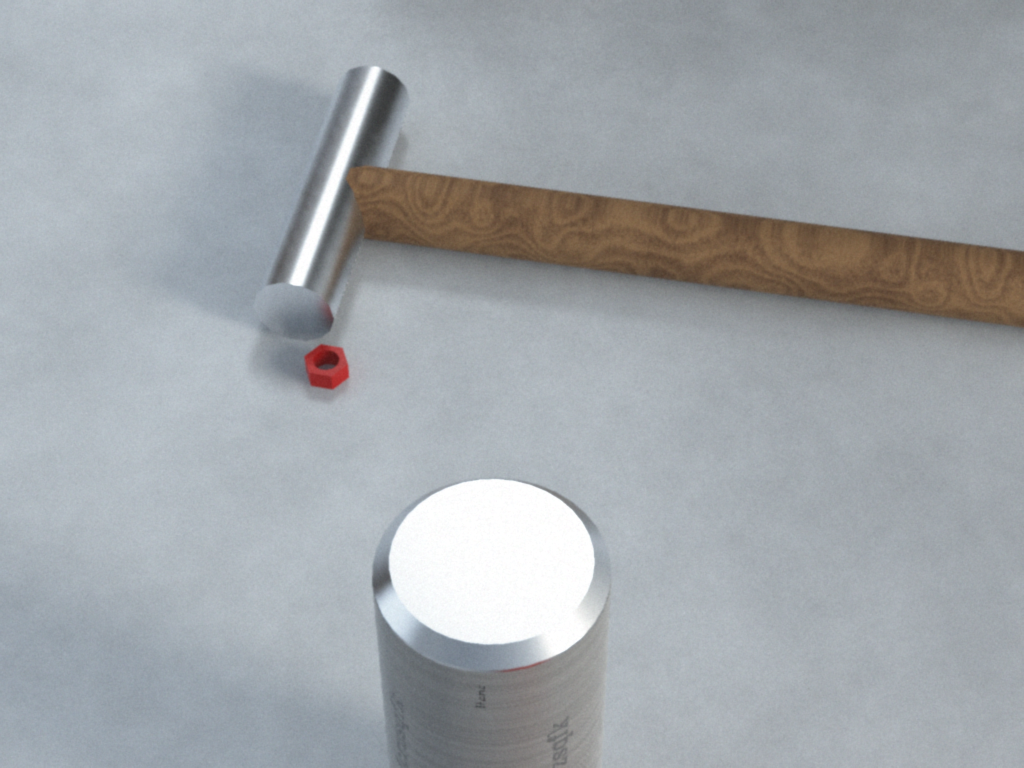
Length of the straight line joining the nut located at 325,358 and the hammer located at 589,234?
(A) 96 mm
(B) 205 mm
(A)
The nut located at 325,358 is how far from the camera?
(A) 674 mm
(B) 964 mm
(A)
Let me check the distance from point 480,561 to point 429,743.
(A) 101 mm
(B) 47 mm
(B)
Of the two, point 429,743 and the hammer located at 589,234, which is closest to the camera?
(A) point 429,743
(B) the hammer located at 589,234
(A)
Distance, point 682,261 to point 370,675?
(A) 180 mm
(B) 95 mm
(A)
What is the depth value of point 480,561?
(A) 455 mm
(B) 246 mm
(A)
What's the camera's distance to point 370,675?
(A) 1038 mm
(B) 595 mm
(B)
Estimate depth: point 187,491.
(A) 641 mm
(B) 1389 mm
(A)
